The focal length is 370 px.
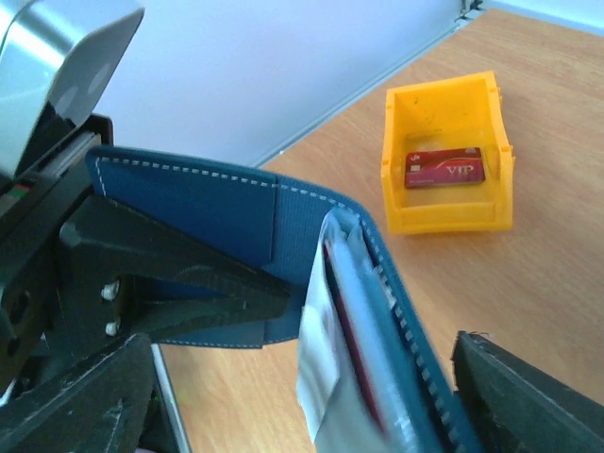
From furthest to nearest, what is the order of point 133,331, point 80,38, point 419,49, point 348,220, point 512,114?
point 419,49
point 512,114
point 133,331
point 348,220
point 80,38

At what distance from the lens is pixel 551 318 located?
32.4 centimetres

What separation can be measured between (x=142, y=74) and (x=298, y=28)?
0.771ft

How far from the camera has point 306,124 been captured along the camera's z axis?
663 mm

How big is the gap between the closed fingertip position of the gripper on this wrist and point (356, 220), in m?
0.04

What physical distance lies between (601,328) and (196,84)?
0.54m

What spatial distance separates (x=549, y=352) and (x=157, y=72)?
544mm

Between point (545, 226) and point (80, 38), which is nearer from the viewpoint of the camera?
point (80, 38)

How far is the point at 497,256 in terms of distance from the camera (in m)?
0.37

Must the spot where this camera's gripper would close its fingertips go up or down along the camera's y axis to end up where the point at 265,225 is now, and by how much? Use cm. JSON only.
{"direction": "up", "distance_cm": 3.3}

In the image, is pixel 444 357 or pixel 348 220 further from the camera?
pixel 444 357

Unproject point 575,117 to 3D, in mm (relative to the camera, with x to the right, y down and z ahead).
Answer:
(325, -125, 432)

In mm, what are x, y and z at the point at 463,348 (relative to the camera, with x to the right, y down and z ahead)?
(40, 30, 89)

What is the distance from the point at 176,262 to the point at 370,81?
2.057 feet

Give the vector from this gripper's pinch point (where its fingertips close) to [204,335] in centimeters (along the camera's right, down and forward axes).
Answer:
(-4.1, 1.3, 6.1)

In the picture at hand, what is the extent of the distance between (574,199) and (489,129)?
0.365 ft

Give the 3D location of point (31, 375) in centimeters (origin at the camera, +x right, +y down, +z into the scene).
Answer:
(-21.3, 12.1, 29.2)

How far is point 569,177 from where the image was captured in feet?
1.29

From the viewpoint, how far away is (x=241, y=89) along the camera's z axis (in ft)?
1.86

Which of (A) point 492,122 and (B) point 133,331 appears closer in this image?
(B) point 133,331

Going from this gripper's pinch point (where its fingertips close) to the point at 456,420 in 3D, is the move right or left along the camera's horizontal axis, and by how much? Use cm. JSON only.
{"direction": "right", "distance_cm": 3.1}

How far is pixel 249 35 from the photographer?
1.720ft

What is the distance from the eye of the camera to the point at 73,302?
0.383 feet

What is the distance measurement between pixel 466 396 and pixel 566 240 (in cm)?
35.0

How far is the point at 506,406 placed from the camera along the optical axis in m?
0.07

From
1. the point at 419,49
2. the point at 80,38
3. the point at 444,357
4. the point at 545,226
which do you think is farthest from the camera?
the point at 419,49

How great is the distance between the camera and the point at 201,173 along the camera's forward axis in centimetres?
10.9
